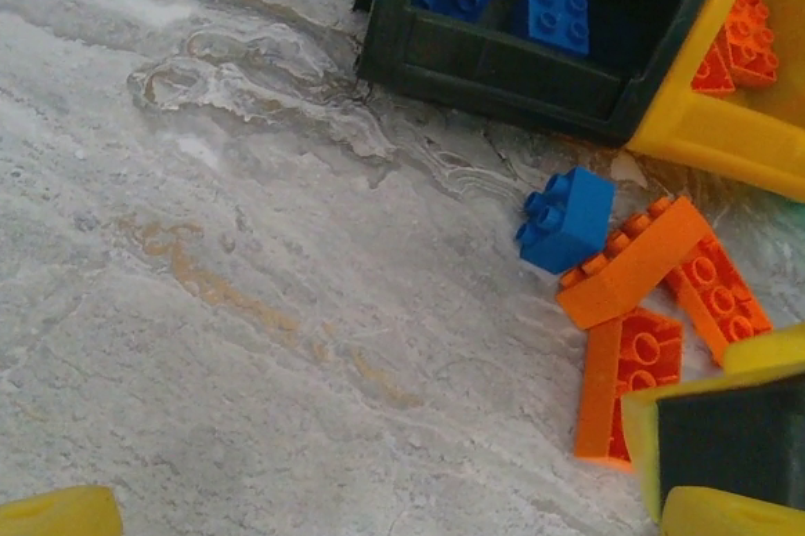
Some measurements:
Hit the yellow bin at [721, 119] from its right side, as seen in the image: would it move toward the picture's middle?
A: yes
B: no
A

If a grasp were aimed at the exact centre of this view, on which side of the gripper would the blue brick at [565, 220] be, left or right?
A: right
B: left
A

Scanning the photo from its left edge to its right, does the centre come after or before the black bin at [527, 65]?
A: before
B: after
A

